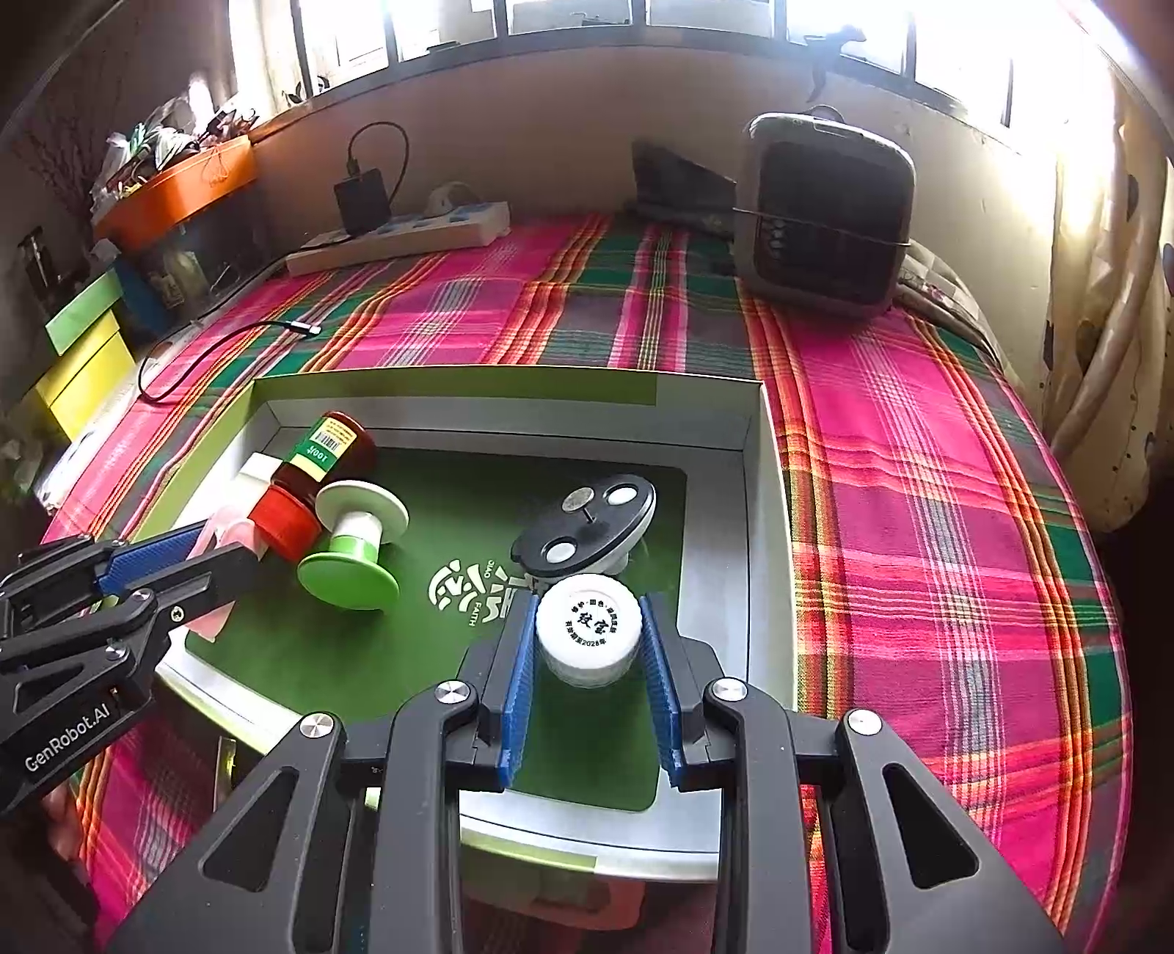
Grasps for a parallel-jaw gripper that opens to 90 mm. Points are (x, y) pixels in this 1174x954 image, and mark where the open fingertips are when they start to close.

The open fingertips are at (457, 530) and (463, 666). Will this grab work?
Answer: No

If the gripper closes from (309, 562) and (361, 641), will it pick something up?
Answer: No

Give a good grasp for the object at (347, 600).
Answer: [[293, 600], [444, 593]]

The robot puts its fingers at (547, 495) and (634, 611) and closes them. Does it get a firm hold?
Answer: Yes

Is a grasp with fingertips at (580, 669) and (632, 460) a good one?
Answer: Yes

